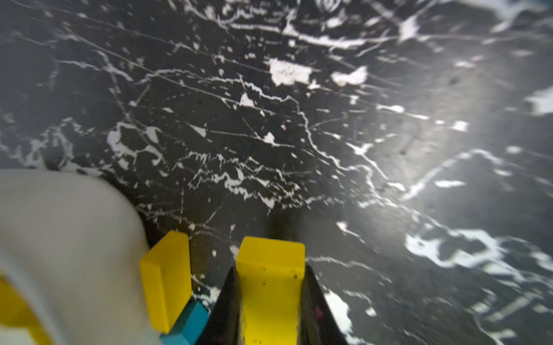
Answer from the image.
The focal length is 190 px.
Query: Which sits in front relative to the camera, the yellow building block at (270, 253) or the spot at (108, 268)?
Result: The yellow building block at (270, 253).
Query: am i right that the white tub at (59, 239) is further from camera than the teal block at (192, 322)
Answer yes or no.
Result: No.
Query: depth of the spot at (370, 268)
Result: 0.115m.
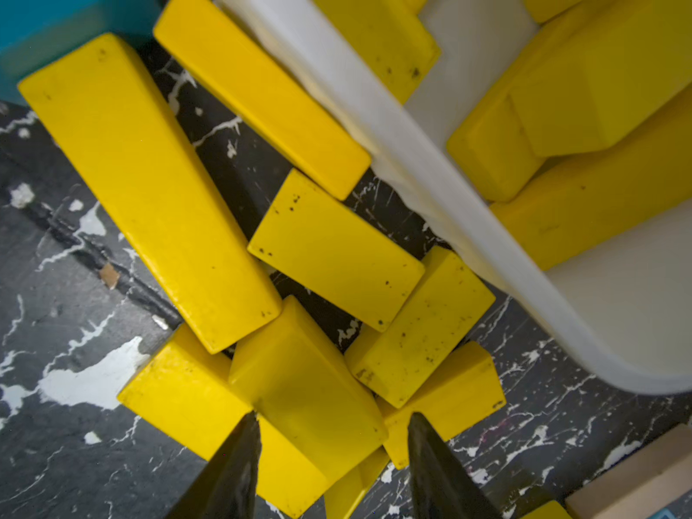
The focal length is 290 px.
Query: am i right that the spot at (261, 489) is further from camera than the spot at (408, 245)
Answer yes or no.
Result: No.
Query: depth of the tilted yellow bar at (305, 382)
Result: 0.098m.
